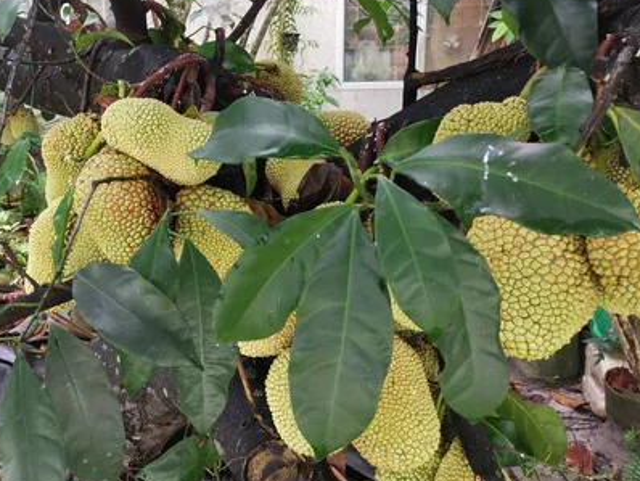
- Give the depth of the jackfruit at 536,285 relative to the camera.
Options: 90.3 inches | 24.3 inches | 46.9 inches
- 46.9 inches
